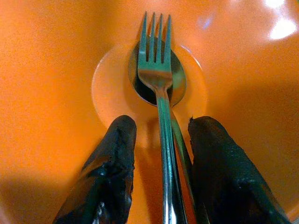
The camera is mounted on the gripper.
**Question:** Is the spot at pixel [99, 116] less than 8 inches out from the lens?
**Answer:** yes

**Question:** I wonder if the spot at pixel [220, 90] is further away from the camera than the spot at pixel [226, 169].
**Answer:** yes

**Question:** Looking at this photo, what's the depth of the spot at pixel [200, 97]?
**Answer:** The scene depth at the spot at pixel [200, 97] is 5.9 inches.

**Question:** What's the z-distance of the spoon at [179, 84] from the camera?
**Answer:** The spoon at [179, 84] has a depth from the camera of 5.7 inches.

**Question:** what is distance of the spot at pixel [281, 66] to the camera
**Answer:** The camera sees the spot at pixel [281, 66] at a depth of 5.2 inches.

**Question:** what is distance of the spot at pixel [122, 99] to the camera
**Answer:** From the look of it, the spot at pixel [122, 99] is 5.2 inches from the camera.

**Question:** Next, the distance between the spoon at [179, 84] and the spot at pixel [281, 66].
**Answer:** distance from the spoon at [179, 84] to the spot at pixel [281, 66] is roughly 2.8 inches

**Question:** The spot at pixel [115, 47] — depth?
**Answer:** The z-distance from the camera to the spot at pixel [115, 47] is 5.5 inches.

